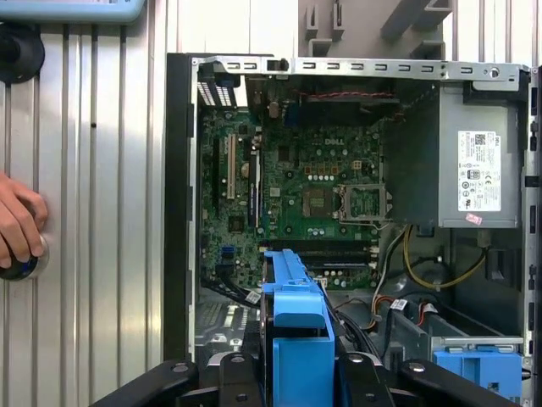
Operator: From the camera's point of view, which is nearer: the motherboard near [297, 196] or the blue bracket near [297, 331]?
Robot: the blue bracket
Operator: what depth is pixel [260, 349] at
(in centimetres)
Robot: around 13.4 cm
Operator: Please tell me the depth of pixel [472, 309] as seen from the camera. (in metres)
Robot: around 0.408 m
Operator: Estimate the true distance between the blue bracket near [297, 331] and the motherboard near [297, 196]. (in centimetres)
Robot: around 34.6 cm
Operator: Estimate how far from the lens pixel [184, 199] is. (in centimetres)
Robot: around 30.3 cm
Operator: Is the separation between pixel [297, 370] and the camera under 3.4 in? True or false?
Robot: false
